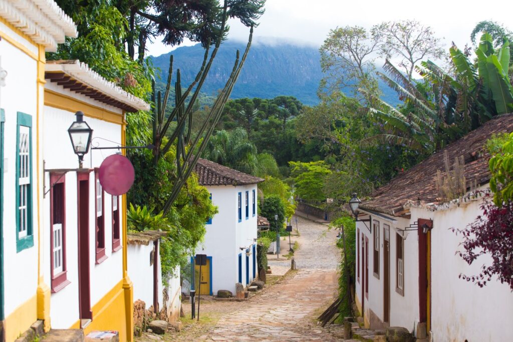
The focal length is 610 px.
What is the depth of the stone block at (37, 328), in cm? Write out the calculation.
Endpoints: (38, 319), (38, 336)
Real size ≈ 18.1 cm
Size in pixels = 336 - 319 = 17 px
Depth = focal length * real size / size in pixels = 610 * 18.1 / 17 = 649.5 cm
